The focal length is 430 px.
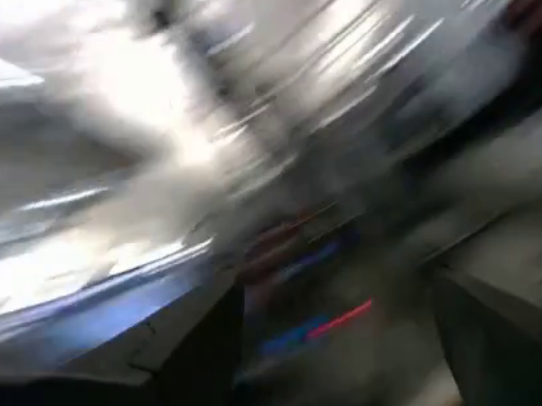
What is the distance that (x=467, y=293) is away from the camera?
8.5 cm

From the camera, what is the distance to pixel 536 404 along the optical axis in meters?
0.063

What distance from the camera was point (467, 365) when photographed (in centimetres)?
8.4

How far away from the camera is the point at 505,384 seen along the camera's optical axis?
0.071m

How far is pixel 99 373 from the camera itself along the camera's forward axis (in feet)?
0.190

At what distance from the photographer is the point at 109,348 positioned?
0.219 ft

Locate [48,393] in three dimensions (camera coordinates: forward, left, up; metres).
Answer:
(0.037, 0.019, -0.016)

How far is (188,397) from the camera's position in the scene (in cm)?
6.9

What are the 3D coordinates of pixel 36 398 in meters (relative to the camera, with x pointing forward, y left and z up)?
(0.036, 0.020, -0.016)

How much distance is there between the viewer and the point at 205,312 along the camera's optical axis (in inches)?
3.11

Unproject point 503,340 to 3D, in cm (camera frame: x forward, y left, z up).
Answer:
(7.1, -4.1, -2.4)

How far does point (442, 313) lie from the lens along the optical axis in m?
0.096
